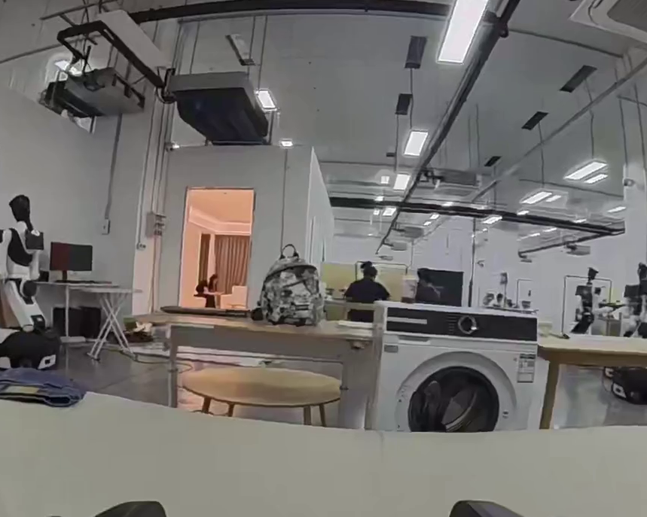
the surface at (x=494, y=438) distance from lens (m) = 0.90
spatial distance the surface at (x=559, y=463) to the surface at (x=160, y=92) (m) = 6.44
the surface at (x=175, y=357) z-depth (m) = 1.76
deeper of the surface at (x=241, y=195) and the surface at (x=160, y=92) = surface at (x=241, y=195)
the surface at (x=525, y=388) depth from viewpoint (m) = 1.41
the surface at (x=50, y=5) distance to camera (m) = 4.77
